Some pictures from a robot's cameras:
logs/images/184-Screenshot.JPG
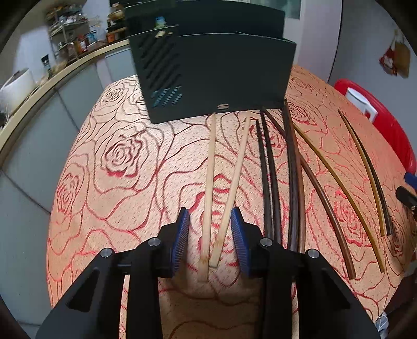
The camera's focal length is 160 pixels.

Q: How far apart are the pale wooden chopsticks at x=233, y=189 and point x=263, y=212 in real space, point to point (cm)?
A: approx. 3.5cm
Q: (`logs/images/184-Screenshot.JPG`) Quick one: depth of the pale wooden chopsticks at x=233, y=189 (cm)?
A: approx. 14.5cm
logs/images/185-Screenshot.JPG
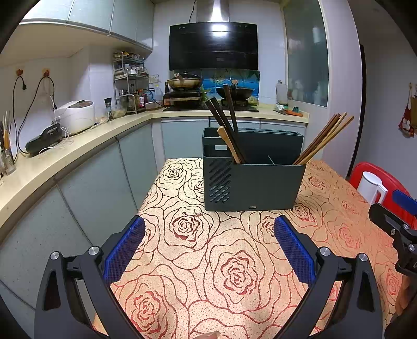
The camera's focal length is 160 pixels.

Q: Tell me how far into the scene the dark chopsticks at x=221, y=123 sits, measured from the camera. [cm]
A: approx. 23.3cm
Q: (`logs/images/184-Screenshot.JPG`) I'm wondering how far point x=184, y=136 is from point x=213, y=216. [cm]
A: approx. 10.5cm
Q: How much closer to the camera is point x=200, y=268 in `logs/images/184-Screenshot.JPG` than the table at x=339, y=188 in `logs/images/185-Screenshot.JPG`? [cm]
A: 28.9cm
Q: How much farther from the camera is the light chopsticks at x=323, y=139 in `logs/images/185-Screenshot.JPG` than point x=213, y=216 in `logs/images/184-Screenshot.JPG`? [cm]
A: 12.3cm
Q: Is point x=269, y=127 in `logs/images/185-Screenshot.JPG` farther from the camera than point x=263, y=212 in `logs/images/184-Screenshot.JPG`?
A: yes
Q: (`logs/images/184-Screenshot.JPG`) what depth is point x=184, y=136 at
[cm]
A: approx. 19.0cm
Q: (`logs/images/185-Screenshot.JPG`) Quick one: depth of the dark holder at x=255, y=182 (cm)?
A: approx. 30.4cm
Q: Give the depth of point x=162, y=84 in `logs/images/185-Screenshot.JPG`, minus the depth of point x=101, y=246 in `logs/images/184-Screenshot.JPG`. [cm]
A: 135.1cm
